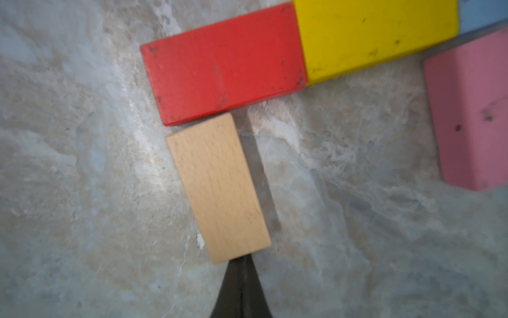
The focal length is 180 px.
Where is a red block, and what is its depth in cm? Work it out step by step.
Position in the image: (233, 63)
Opposite edges: (151, 86), (300, 44)
Size in pixels = √((300 − 151)² + (86 − 44)²) = 155 px
Physical size ≈ 6.0 cm
Depth = focal length × physical size / size in pixels = 180 × 6.0 / 155 = 7.0 cm
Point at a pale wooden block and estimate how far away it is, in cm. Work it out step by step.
Position in the image: (205, 147)
Opposite edges: (197, 124), (243, 255)
Size in pixels = √((243 − 197)² + (255 − 124)²) = 139 px
Physical size ≈ 5.7 cm
Depth = focal length × physical size / size in pixels = 180 × 5.7 / 139 = 7.4 cm
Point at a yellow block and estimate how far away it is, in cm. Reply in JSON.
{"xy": [355, 34], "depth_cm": 6.9}
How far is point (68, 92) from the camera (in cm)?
8.3
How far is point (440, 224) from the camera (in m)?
0.10
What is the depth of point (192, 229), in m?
0.10
